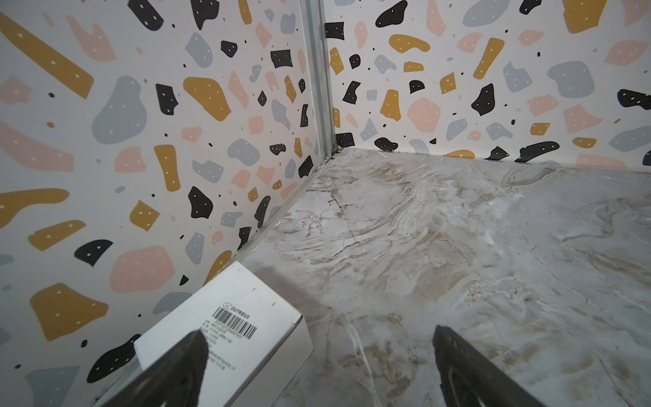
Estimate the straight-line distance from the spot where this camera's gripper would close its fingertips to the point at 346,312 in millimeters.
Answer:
128

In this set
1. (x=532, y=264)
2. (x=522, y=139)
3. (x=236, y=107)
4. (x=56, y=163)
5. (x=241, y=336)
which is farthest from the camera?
(x=522, y=139)

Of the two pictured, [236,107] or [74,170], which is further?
[236,107]

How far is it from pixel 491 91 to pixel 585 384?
0.370 metres

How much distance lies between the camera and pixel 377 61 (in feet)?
1.353

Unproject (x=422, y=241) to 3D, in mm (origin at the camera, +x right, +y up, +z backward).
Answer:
(118, -33, -268)

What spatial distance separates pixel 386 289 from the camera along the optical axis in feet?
0.743

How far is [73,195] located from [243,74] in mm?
235

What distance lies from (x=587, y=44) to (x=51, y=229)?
0.617m

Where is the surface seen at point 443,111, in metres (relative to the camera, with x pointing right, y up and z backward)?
(0.218, 0.168, -0.409)

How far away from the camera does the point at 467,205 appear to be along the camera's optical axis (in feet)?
0.998

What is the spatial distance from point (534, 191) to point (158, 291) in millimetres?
494

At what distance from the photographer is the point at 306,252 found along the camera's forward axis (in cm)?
27.8

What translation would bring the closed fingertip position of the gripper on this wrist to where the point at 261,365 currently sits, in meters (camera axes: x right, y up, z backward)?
(-0.038, -0.041, -0.049)

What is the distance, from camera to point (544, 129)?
362mm

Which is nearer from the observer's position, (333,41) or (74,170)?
(74,170)

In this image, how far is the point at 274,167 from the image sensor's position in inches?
16.20

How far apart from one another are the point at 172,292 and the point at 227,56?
11.38 inches

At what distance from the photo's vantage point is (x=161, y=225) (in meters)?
0.260

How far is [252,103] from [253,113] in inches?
0.49

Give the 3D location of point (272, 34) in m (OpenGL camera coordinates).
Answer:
(-0.077, 0.258, -0.357)

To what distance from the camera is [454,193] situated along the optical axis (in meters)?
0.328

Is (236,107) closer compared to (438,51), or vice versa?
(236,107)

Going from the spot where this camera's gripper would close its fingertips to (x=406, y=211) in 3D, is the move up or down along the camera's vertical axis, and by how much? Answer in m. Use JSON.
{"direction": "up", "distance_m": 0.050}

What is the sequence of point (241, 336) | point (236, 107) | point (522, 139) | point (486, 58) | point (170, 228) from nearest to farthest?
point (241, 336) < point (170, 228) < point (236, 107) < point (486, 58) < point (522, 139)

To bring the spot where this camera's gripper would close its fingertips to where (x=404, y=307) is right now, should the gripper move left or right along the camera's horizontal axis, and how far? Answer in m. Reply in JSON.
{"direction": "right", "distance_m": 0.075}

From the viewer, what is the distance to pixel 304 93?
0.451 meters
